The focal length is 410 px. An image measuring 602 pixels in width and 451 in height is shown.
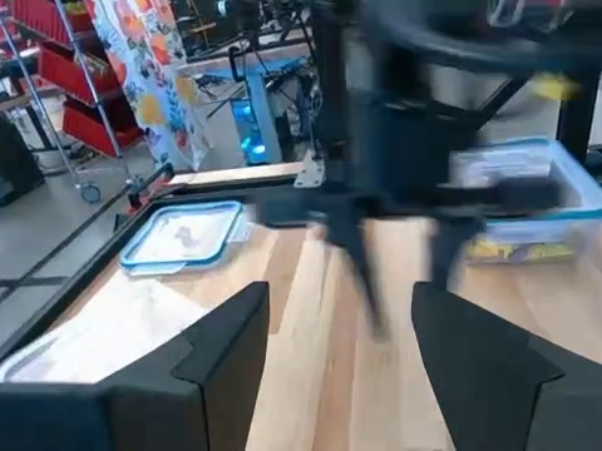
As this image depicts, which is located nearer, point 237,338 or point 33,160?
point 237,338

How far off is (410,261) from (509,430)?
471 mm

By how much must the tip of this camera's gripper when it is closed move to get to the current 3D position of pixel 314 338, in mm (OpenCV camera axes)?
(2, 102, 325)

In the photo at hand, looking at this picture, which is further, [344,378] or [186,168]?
[186,168]

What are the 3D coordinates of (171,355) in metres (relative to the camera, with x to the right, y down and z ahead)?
(-0.021, 0.021, 0.066)

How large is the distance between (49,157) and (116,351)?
13.977 feet

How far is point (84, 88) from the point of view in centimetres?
265.6

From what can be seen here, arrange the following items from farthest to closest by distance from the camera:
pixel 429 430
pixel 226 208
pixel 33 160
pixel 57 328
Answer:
pixel 33 160, pixel 226 208, pixel 57 328, pixel 429 430

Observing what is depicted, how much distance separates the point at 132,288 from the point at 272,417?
320 millimetres

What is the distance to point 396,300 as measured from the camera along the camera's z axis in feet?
1.517

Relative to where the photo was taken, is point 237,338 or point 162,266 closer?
point 237,338

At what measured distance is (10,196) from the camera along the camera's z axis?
354.3cm

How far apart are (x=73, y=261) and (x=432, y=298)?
2.754 metres

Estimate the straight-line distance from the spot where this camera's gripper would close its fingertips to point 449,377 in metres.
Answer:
0.033

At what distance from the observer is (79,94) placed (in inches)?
105.57

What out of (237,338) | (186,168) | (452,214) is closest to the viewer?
(237,338)

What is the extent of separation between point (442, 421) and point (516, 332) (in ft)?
0.986

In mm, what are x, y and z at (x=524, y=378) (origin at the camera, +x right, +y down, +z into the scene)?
(34, 23, 59)

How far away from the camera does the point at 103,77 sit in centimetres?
268.3

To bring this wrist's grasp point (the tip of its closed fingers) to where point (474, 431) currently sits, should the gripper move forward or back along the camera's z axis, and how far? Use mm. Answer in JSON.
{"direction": "back", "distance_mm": 35}

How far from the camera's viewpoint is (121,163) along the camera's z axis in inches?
120.84

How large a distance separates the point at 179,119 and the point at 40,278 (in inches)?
54.82

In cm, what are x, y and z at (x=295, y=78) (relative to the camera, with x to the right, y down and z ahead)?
(-3.6, -98.4, 271.9)

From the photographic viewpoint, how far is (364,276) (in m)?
0.251

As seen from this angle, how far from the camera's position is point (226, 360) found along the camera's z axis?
0.210ft

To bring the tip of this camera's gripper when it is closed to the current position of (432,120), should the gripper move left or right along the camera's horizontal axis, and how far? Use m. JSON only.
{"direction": "right", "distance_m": 0.050}

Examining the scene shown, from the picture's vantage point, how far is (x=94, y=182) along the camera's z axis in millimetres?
3372
